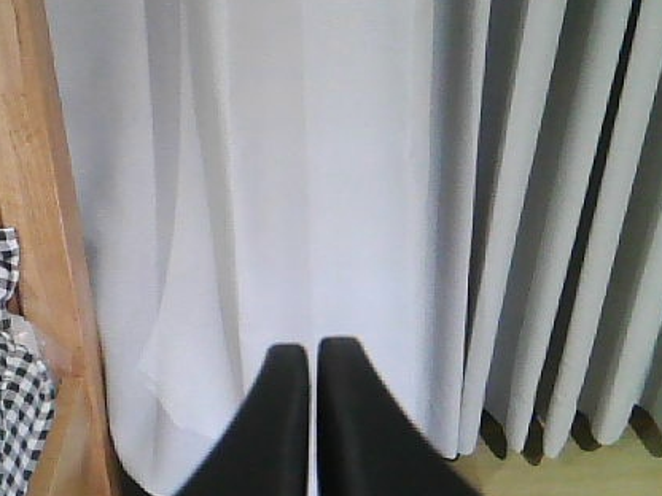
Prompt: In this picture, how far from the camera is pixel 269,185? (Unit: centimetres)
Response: Roughly 88.2 centimetres.

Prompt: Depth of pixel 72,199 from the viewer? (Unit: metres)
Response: I'd estimate 0.832 metres.

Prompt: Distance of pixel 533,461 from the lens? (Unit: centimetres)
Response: Estimated at 136.7 centimetres.

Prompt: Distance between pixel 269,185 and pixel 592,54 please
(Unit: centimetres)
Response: Approximately 43.4 centimetres.

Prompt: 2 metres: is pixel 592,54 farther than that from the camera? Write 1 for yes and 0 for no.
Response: 0

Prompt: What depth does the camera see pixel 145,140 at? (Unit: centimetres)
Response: 90.0 centimetres or so.

